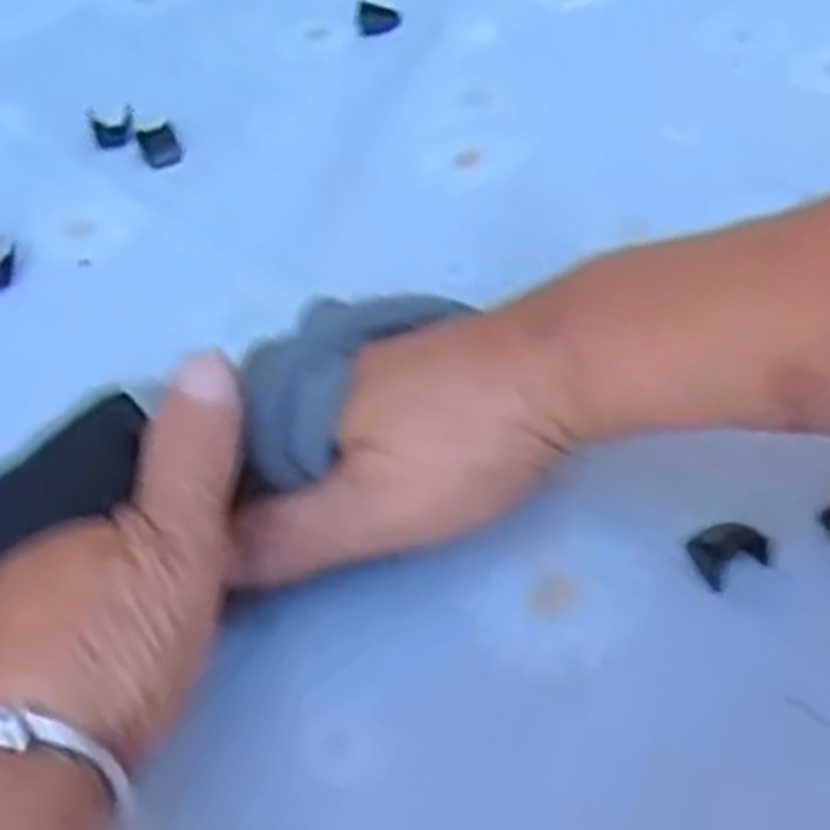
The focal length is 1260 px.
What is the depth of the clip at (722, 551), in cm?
35.1
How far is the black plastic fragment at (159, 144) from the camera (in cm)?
57.9
